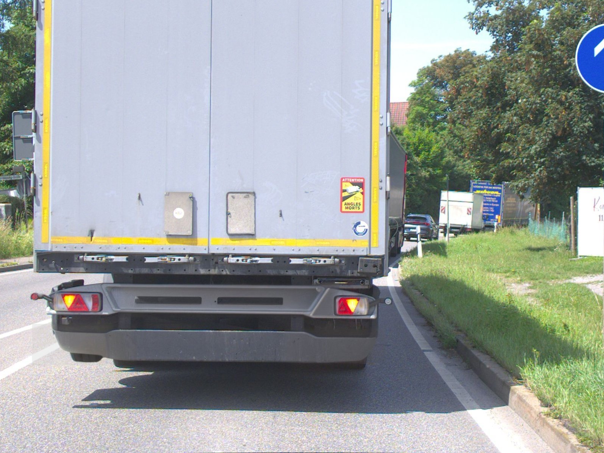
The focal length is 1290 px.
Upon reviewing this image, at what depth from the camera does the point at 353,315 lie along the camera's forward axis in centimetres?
927

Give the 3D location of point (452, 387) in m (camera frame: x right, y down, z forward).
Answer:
(1.28, 1.37, 11.05)

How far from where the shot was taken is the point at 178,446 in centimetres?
812

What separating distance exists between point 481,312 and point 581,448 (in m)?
8.45

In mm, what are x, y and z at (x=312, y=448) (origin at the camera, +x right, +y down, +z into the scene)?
(67, 1382, 8129)

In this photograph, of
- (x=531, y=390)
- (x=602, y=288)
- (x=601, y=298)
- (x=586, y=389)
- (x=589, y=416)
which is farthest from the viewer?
(x=602, y=288)

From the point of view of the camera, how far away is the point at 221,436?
8.47m

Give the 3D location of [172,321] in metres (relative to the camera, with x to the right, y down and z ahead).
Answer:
(-0.94, 0.69, 9.42)

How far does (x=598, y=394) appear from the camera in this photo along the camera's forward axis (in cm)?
882

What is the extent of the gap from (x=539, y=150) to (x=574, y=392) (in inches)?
1132

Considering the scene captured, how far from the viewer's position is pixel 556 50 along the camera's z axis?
36.6 m

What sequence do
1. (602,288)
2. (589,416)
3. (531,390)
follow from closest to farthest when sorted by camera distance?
(589,416) → (531,390) → (602,288)

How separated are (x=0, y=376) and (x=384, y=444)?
433 centimetres

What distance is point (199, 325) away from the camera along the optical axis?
9987 mm

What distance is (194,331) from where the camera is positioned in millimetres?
10188

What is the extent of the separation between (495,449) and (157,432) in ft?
7.44

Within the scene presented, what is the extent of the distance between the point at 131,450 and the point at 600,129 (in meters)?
30.6

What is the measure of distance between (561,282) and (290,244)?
19.2m

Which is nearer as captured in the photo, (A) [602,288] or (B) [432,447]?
(B) [432,447]

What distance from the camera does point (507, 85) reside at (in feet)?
147

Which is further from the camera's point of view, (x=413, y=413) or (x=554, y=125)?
(x=554, y=125)

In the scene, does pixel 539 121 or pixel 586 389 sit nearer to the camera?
pixel 586 389

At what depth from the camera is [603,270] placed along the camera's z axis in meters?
29.9
